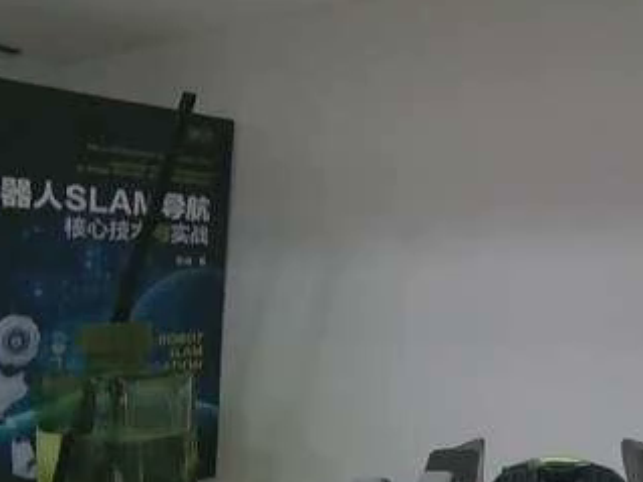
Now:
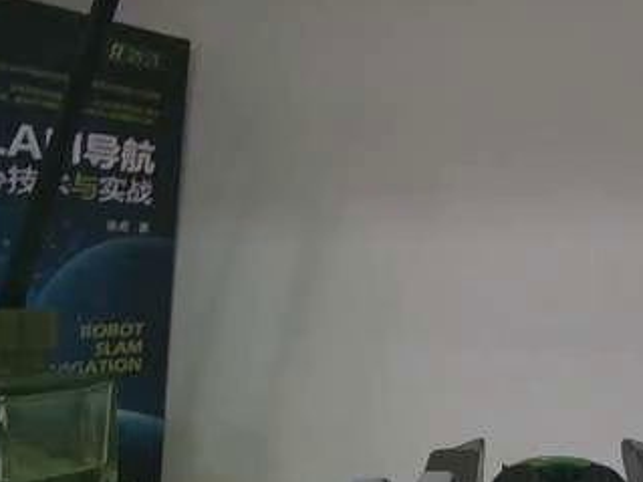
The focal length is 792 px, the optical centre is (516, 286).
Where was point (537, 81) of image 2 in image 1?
[487, 151]
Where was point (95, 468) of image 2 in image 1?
[181, 434]
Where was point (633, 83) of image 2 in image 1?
[553, 153]
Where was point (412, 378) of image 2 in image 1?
[405, 367]
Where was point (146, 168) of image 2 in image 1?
[203, 217]
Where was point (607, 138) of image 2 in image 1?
[536, 191]
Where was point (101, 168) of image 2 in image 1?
[172, 218]
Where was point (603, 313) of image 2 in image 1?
[537, 316]
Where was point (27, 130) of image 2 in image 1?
[121, 193]
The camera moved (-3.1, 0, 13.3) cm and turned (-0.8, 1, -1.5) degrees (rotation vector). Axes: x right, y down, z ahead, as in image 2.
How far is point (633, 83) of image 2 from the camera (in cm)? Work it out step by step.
In image 1: (553, 153)
Lens distortion: small
Without the rotation = (553, 153) rotated by (0.8, -1, 1.5) degrees = (543, 143)
Shift in x = 543 - 633 = -90 px
Pixels from centre = 543 - 516 = 27 px
Depth = (focal length · move right - pixels from centre · move ahead) / shift = (792 · (-3.1) - 27 · 13.3) / (-90) = (-2455.2 - 359.1) / (-90) = -2814.3 / (-90) = 31.3 cm
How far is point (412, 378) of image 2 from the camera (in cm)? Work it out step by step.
In image 1: (405, 367)
Lens distortion: small
Without the rotation = (405, 367) rotated by (0.8, -1, 1.5) degrees = (389, 353)
Shift in y = 353 - 378 = -25 px
Pixels from centre = 353 - 286 = 67 px
Depth = (focal length · move down - pixels from centre · move ahead) / shift = (792 · 0 - 67 · 13.3) / (-25) = (0 - 891.1) / (-25) = -891.1 / (-25) = 35.6 cm
